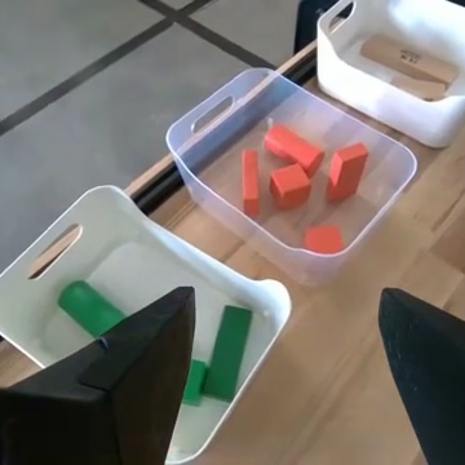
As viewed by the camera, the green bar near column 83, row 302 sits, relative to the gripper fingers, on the left.
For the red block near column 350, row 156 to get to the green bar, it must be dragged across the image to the left.
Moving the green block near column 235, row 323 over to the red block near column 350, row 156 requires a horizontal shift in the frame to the right.
